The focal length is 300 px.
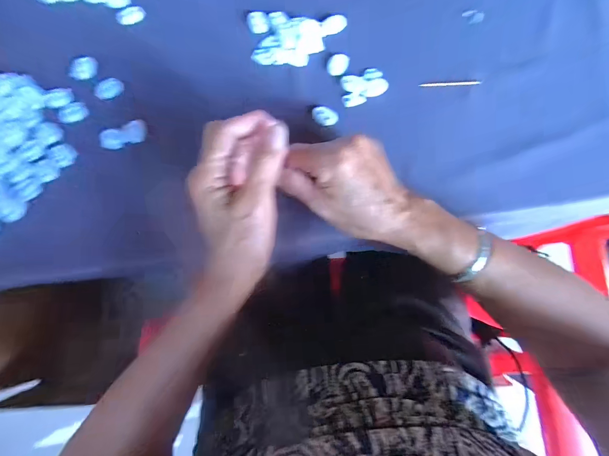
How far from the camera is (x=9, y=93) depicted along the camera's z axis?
299 mm

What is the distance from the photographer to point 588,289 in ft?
0.762

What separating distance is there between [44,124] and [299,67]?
26.5 centimetres

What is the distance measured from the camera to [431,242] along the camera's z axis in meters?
0.243

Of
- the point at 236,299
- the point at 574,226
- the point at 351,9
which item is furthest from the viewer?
the point at 574,226

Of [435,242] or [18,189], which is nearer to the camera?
[435,242]

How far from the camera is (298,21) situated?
308 millimetres

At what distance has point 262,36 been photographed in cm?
31.7

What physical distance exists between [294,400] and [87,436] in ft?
0.516

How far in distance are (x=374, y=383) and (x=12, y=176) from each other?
1.288 feet

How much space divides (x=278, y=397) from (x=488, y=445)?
15.8 cm

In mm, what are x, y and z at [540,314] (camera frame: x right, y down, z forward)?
(200, 73, 252)

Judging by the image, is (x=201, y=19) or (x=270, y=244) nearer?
(x=270, y=244)

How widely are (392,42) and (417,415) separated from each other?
42.1 centimetres

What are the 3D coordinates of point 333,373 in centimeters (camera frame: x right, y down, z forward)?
(2.5, 12.6, 25.6)

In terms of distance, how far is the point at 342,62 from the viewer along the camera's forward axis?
1.002ft

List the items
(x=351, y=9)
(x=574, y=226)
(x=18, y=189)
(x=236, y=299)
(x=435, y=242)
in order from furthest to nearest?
(x=574, y=226), (x=351, y=9), (x=18, y=189), (x=435, y=242), (x=236, y=299)

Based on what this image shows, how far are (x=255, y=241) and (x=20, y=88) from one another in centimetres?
30.7

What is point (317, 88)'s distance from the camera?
1.013ft

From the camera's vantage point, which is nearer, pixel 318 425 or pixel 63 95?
pixel 318 425

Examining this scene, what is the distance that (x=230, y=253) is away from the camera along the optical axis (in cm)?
20.4

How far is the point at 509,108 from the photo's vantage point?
0.346 m

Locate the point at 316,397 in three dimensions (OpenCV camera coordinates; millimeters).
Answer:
(10, 139, 243)
